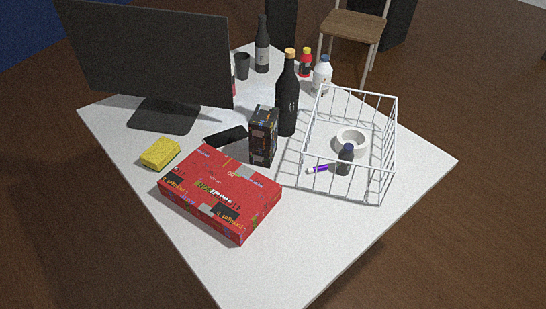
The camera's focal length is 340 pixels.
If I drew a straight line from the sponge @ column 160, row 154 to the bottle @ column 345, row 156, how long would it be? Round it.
Approx. 0.6 m.
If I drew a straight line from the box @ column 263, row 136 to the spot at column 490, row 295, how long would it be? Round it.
Approx. 1.4 m.
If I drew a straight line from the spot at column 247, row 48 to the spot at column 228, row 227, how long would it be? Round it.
Approx. 1.0 m.
